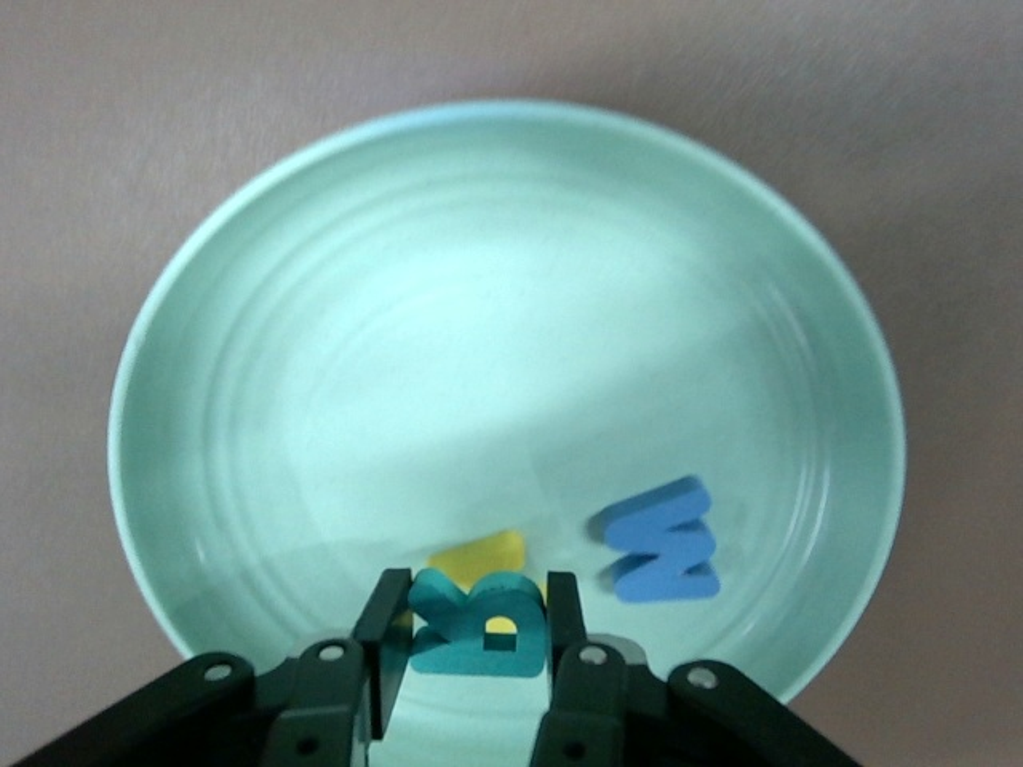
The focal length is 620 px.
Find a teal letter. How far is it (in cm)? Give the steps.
Location: (475, 627)
Opposite edges: (479, 675), (481, 580)
Span in the image = √((481 - 479)² + (675 - 580)²) = 95 px
Real span ≈ 2.4 cm
Distance = focal length × real span / span in the image = 620 × 2.4 / 95 = 15.7 cm
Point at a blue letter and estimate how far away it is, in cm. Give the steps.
Location: (656, 539)
Opposite edges: (613, 546), (711, 535)
Span in the image = √((711 - 613)² + (546 - 535)²) = 99 px
Real span ≈ 2.8 cm
Distance = focal length × real span / span in the image = 620 × 2.8 / 99 = 17.5 cm
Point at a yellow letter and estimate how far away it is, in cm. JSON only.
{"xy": [475, 558], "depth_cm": 18.3}
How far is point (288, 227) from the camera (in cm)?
14.7
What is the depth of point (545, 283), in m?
0.16
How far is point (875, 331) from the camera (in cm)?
13.9
